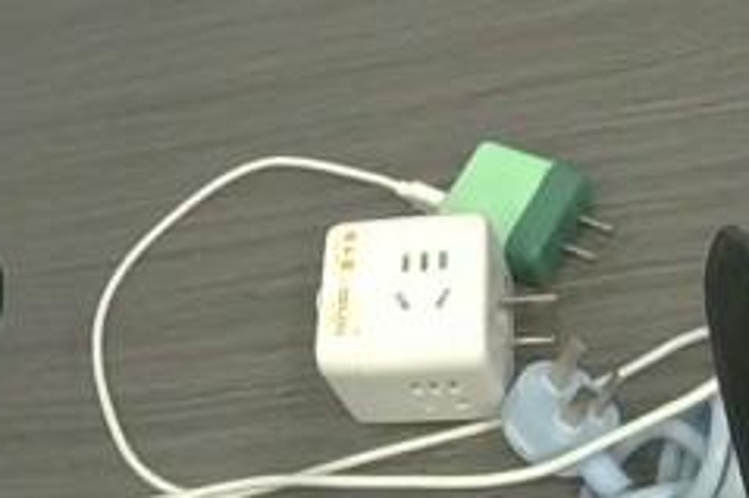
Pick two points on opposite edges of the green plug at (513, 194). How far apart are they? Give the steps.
Actual size: about 5.5 cm
Endpoints: (473, 158), (584, 259)
Size in the image = sqrt((584 - 473)^2 + (259 - 158)^2) = 150 px
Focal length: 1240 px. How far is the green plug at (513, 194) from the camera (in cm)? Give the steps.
Distance from the camera = focal length * actual size / size in the image = 1240 * 5.5 / 150 = 45.5 cm
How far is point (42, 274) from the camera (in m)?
0.518
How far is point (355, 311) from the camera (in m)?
0.402
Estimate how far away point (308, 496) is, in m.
0.430
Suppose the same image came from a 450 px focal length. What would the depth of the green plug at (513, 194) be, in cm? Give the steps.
Distance from the camera = focal length * actual size / size in the image = 450 * 5.5 / 150 = 16.5 cm
